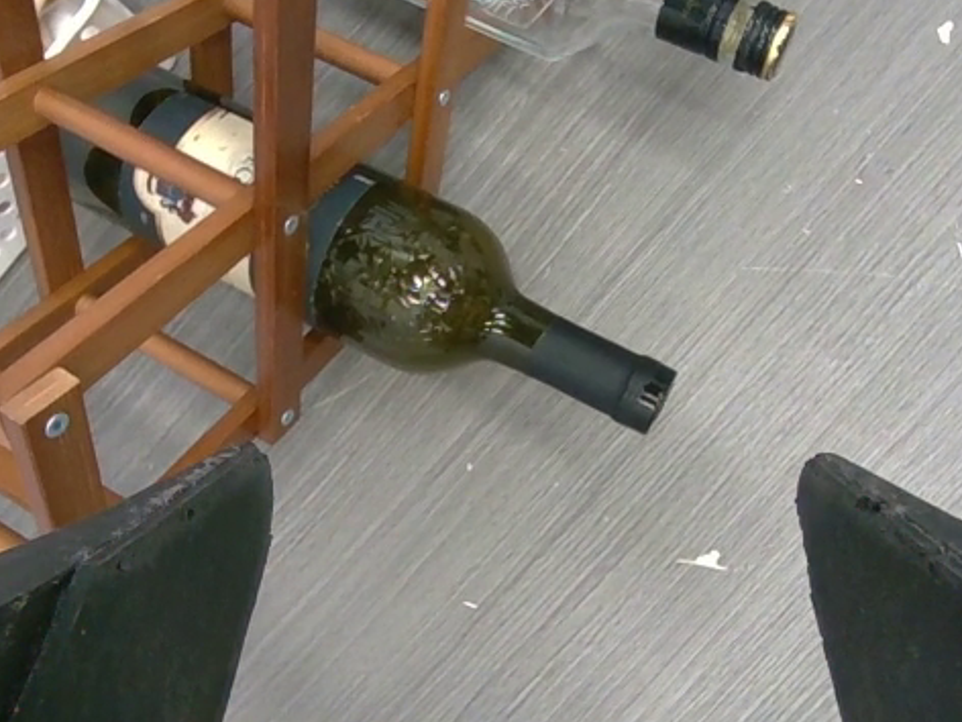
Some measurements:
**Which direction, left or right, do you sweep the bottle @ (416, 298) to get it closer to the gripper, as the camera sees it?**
right

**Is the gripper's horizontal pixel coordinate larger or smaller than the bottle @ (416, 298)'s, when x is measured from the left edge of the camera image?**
larger

